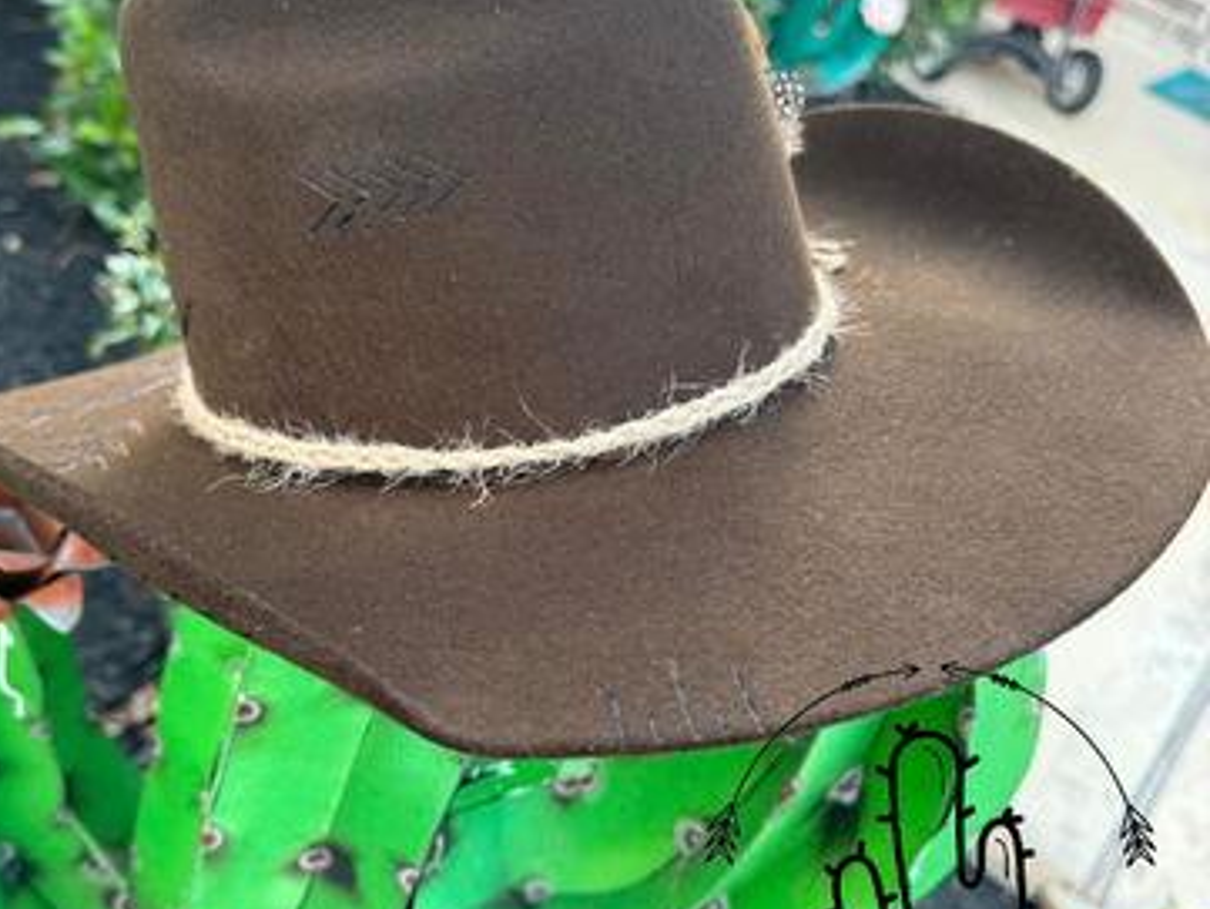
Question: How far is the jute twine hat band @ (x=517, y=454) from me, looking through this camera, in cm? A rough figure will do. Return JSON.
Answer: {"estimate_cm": 54}

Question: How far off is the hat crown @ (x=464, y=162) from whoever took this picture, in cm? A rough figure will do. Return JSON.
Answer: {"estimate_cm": 53}

